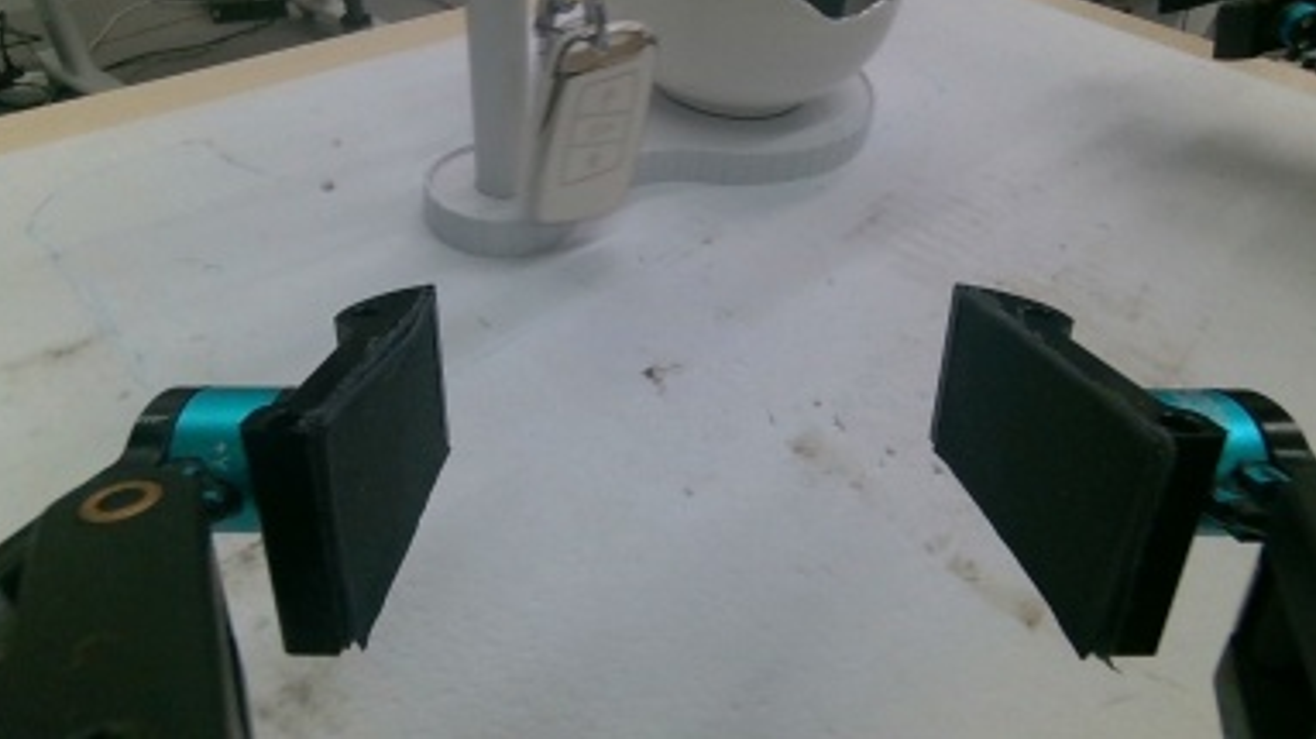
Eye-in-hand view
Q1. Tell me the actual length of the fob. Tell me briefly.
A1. Best guess, 6.4 centimeters.

